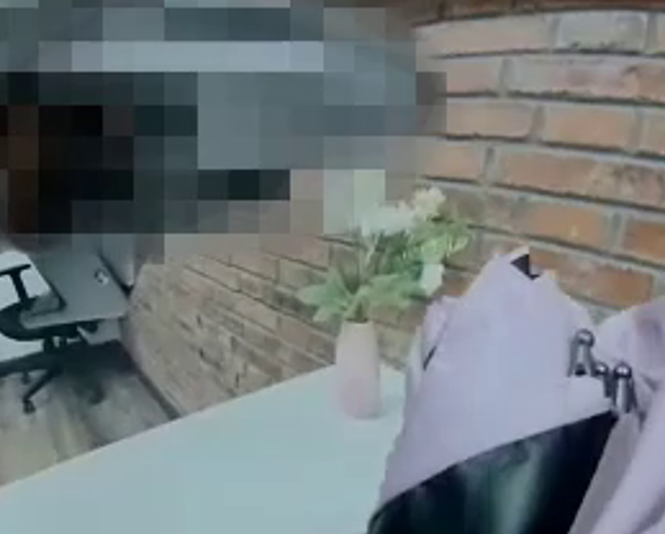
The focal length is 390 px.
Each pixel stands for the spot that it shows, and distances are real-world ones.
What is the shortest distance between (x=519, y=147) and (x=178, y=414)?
5.743ft

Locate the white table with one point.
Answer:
[163,504]

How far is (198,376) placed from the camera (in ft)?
4.505

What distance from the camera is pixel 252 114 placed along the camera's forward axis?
0.304 ft

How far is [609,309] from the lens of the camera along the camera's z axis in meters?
0.350

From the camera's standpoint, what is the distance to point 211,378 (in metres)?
1.279

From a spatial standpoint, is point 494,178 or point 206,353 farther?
point 206,353

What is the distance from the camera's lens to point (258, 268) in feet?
3.091

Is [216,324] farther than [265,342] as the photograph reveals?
Yes

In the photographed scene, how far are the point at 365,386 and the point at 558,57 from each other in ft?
1.516

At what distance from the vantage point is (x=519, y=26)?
1.390ft

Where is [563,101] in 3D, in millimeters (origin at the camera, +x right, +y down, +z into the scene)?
(245, -205, 385)

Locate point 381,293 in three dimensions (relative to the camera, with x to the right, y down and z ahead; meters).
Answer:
(0.054, 0.030, 0.450)

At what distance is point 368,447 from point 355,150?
0.395m

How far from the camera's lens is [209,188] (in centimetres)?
11.4

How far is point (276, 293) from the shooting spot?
0.891 m

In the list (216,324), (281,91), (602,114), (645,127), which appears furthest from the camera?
(216,324)

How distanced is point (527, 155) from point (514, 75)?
4.17 inches
